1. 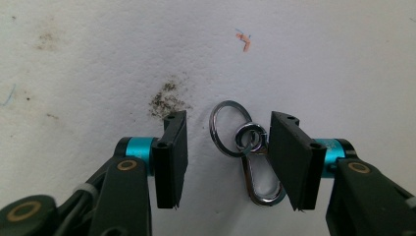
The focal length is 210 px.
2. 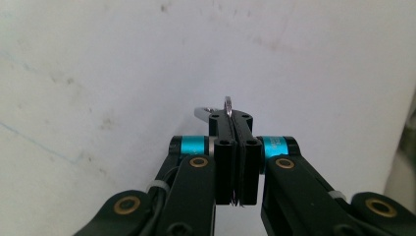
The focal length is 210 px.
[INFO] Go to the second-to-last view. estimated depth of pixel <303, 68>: 4.8 inches
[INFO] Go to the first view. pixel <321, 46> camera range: 4.9 inches
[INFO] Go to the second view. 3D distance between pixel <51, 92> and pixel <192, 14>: 6.1 inches
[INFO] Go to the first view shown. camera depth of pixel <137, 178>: 2.4 inches
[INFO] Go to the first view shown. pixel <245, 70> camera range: 4.7 inches
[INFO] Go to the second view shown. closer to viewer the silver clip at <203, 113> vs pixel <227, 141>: pixel <227, 141>
